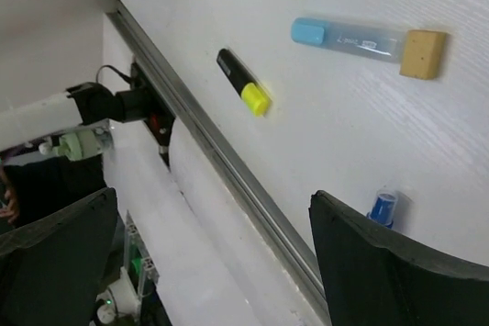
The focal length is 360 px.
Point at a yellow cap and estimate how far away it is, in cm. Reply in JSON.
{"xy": [256, 98], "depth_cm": 41.8}
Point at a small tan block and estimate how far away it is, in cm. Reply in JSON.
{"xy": [423, 50], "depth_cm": 24.9}
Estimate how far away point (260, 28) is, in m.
0.406
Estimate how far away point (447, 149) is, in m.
0.261
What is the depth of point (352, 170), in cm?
33.8
